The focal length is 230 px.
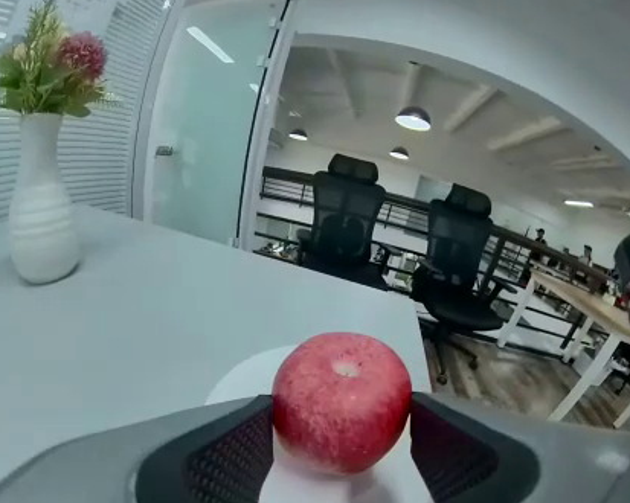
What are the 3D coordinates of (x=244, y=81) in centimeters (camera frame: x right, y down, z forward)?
(-54.1, -126.0, 153.7)

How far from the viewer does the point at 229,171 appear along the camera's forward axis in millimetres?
1746

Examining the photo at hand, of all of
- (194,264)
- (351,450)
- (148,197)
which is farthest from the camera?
(148,197)

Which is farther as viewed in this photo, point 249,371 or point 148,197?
point 148,197

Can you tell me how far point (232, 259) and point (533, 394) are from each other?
2068mm

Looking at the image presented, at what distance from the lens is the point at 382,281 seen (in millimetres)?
1396

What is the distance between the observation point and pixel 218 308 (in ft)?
0.826

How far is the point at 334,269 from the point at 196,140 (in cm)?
147.5

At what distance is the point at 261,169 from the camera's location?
6.051 feet

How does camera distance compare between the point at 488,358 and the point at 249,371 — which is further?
the point at 488,358

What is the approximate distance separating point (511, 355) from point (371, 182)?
194.4 centimetres

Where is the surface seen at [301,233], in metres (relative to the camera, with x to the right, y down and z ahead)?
(-0.084, -0.107, 1.405)

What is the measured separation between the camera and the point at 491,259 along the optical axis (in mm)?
1642

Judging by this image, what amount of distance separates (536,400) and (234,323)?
2006mm

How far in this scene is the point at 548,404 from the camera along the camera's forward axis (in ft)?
2.972

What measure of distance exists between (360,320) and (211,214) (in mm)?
1870

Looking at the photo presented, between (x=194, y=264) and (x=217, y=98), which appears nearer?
(x=194, y=264)

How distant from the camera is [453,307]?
47.56 inches

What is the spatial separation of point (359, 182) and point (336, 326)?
5.065ft

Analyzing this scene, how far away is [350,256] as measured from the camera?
1.664 meters

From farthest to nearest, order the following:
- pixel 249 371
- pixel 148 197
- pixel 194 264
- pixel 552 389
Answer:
pixel 148 197 → pixel 552 389 → pixel 194 264 → pixel 249 371

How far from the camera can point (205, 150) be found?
1717 millimetres

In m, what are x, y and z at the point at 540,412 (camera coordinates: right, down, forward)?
(1.477, 1.035, 0.854)
